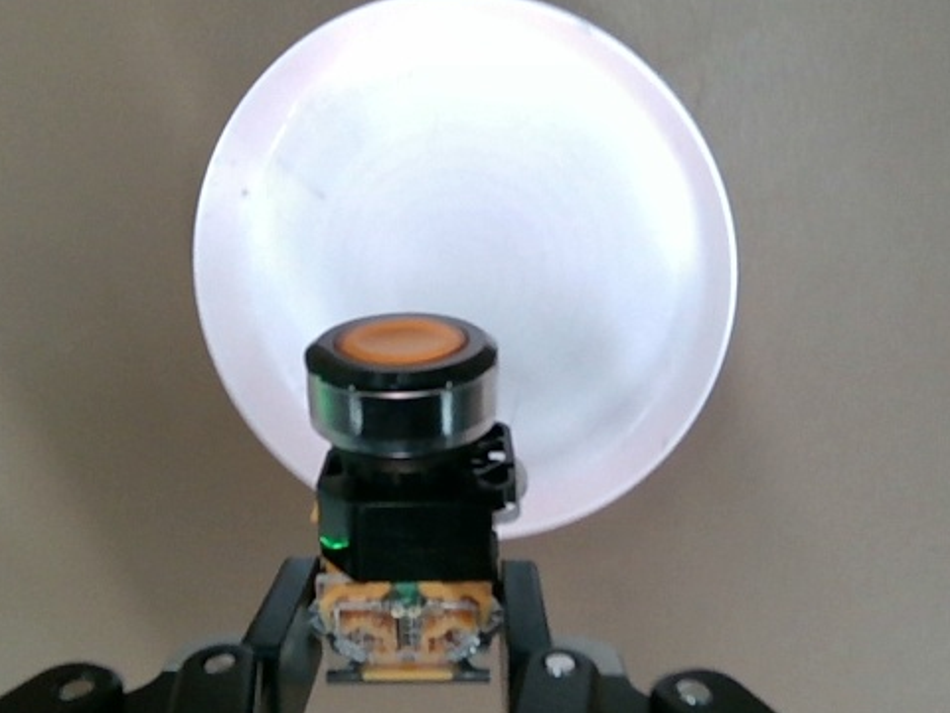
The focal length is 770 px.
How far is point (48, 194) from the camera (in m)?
0.299
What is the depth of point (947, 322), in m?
0.247
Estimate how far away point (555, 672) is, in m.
0.115
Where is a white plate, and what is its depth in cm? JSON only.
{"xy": [457, 153], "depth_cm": 26.2}
